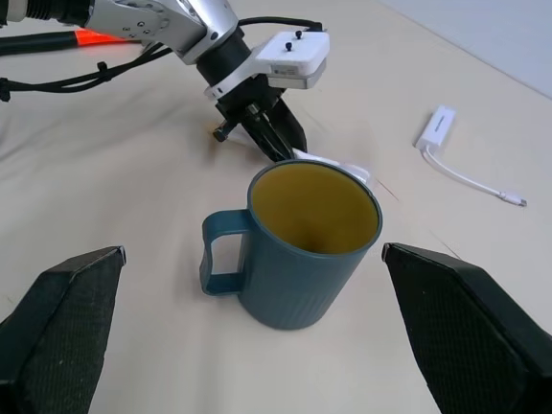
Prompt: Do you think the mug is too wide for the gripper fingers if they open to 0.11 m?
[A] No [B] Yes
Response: A

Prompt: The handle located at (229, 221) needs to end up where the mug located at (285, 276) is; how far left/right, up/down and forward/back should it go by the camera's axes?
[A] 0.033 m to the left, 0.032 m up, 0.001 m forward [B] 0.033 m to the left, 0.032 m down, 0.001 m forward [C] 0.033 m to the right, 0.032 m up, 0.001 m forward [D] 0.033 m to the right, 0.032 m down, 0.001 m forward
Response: D

